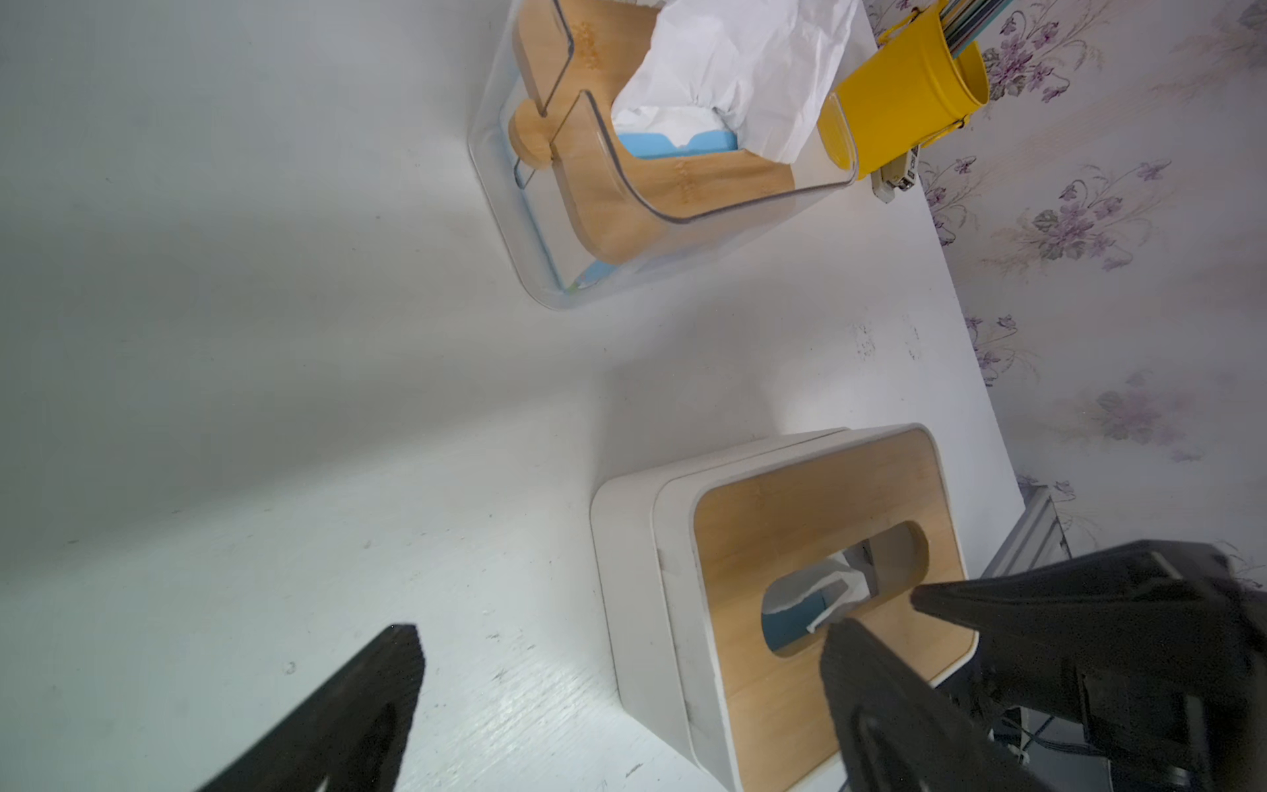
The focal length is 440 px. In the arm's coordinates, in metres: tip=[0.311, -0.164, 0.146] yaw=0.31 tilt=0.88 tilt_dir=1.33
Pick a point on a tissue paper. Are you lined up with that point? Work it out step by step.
Tissue paper: at (741, 61)
Going straight down, the gripper lands at: (469, 571)
Error right in the picture ≈ 0.096 m
Error up in the picture ≈ 0.240 m
Picture right, in the arm's axes = (cos(yaw), sin(yaw)) = (cos(0.31), sin(0.31)) = (0.952, 0.305)
Picture up, in the arm's axes = (-sin(yaw), cos(yaw)) = (-0.305, 0.952)
Move = error right × picture right + error up × picture up = 0.096 × (0.952, 0.305) + 0.240 × (-0.305, 0.952) = (0.018, 0.258) m
New position = tip + move = (0.311, -0.164) + (0.018, 0.258) = (0.329, 0.094) m
Length of the move = √(0.018² + 0.258²) = 0.259 m
Lined up (within 0.02 m)? 0.259 ≥ 0.02, so no
